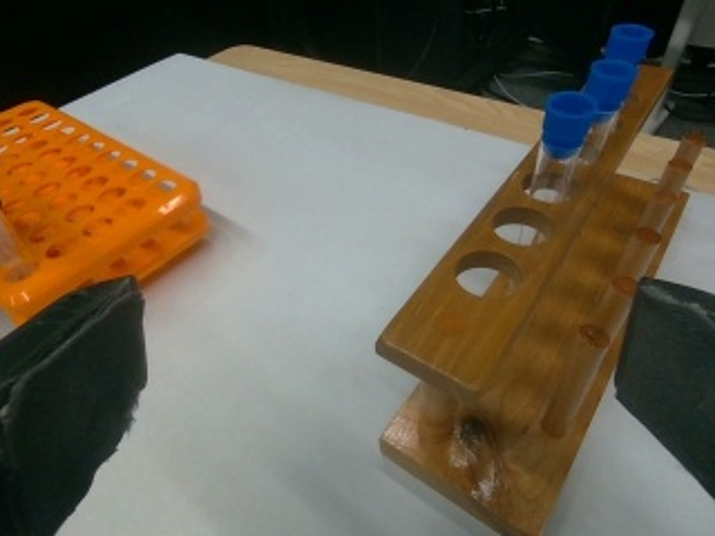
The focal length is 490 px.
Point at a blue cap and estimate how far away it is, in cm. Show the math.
Location: (573, 106)
Edges: (564, 156), (573, 92)
Apparent span = √((573 - 564)² + (156 - 92)²) = 65 px
Real span ≈ 2.2 cm
Depth = focal length · real span / apparent span = 490 · 2.2 / 65 = 16.6 cm
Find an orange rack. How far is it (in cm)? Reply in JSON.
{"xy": [101, 208], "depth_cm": 28.8}
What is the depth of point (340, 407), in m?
0.23
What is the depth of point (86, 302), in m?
0.07
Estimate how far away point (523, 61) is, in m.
1.93
